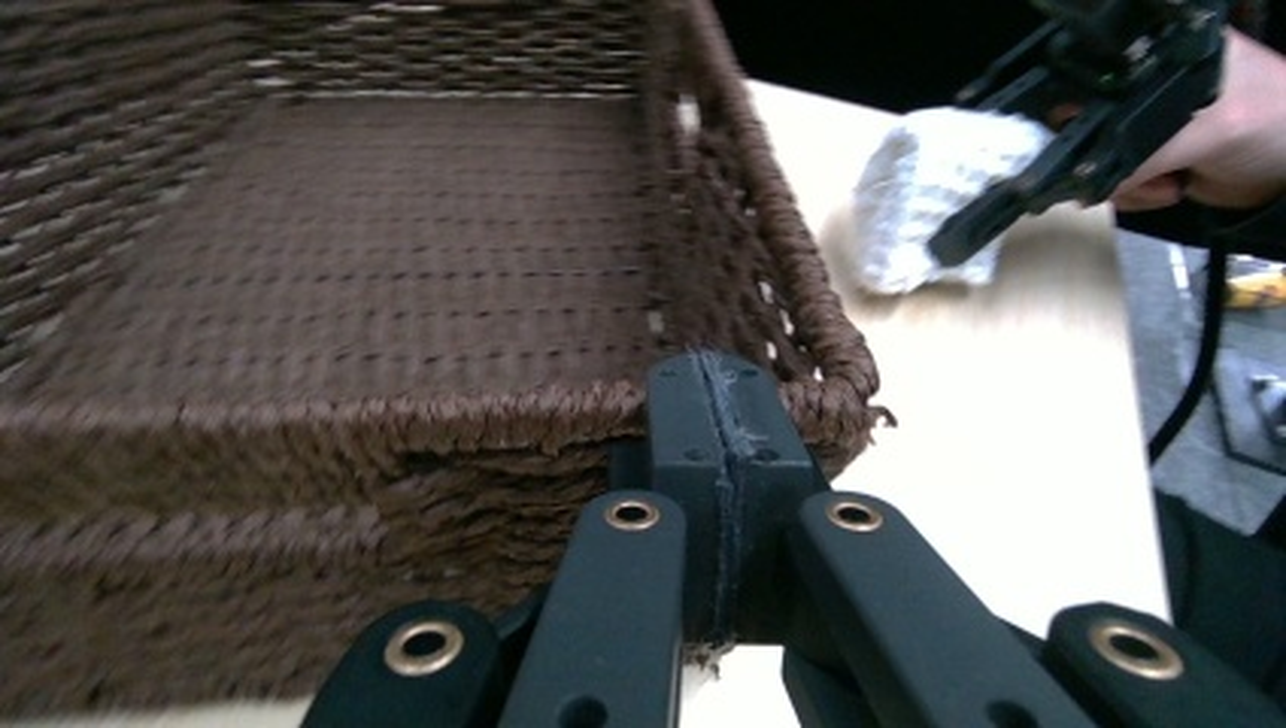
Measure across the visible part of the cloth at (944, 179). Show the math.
True size: about 8.6 cm
Endpoints: (898, 293), (972, 113)
Size in pixels = sqrt((972 - 898)^2 + (293 - 113)^2) = 195 px
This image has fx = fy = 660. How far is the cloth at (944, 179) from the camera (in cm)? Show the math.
Distance = focal length * true size / size in pixels = 660 * 8.6 / 195 = 29.1 cm
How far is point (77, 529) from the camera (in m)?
0.125
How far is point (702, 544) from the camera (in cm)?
8.2
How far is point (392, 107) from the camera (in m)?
0.432
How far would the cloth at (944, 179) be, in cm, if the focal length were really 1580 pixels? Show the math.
Distance = focal length * true size / size in pixels = 1580 * 8.6 / 195 = 69.7 cm
